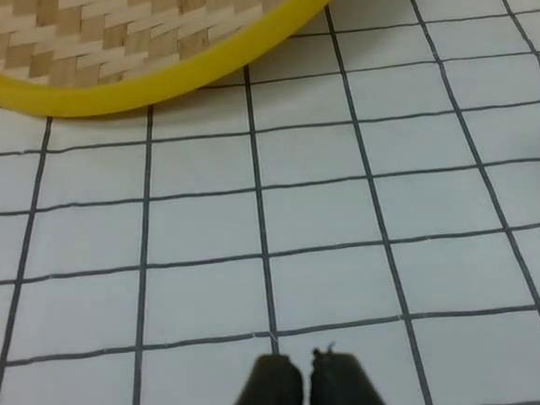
Q1. Estimate the true distance between pixel (320,325) and pixel (49,259). Answer in m. Number only.
A1. 0.108

Q2. Taking 0.77 m as the threshold, is pixel (419,141) beyond it from the camera? Write 1 for yes and 0 for no.
A2. 0

Q3. How far is pixel (381,227) from where the picture was taken in m? Number only.
A3. 0.322

Q4. Camera-to-pixel (381,232) range in m? Number only.
A4. 0.320

Q5. is pixel (320,325) closer than 0.2 m to the camera
Write 1 for yes and 0 for no.
A5. 0

Q6. How far does pixel (272,281) lie from the point of view of this shot in m? Number only.
A6. 0.304

Q7. Quick sanity check: pixel (49,259) more than 0.2 m out from the camera? Write 1 for yes and 0 for no.
A7. 1

Q8. If I'm looking through this camera, how far away is pixel (308,198) in m? Number only.
A8. 0.338

